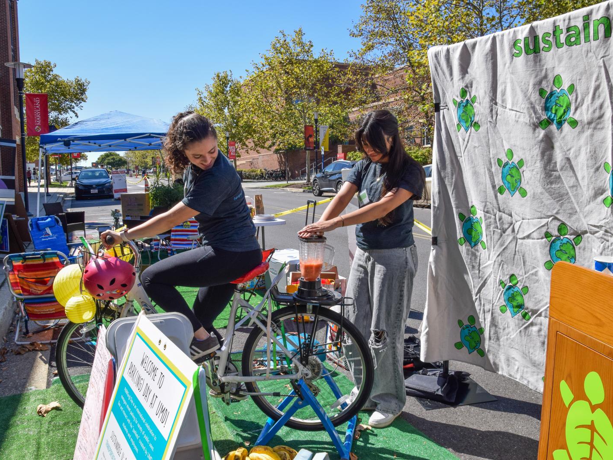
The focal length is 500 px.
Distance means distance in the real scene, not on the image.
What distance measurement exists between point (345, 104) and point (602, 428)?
93.5 feet

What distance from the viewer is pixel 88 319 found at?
329cm

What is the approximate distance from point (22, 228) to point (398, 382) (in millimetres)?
9265

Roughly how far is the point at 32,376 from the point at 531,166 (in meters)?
4.22

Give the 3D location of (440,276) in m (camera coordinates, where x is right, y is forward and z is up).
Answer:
(0.93, 3.50, -0.33)

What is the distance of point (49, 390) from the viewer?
3.97 metres

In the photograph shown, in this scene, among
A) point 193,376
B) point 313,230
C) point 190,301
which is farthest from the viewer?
point 190,301

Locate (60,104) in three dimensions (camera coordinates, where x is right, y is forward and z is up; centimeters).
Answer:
(-2126, 4335, 1089)

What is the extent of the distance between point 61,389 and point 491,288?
11.0 feet

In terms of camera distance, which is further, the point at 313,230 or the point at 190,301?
the point at 190,301

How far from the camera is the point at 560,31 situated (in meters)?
2.73

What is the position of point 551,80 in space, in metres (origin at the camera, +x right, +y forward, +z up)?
(1.36, 2.81, 0.83)

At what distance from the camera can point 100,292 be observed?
2.98m

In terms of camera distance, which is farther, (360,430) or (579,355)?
(360,430)

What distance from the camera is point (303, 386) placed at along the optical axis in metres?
2.99

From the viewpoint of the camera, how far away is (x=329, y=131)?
4409 centimetres

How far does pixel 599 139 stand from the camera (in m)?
2.63

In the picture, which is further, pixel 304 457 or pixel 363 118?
pixel 363 118

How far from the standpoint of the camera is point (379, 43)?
72.1 feet

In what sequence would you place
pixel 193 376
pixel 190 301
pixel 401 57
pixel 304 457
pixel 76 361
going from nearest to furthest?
pixel 193 376 < pixel 304 457 < pixel 76 361 < pixel 190 301 < pixel 401 57

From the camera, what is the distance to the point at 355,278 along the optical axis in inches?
135

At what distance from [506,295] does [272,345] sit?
1.52m

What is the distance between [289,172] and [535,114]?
5022 cm
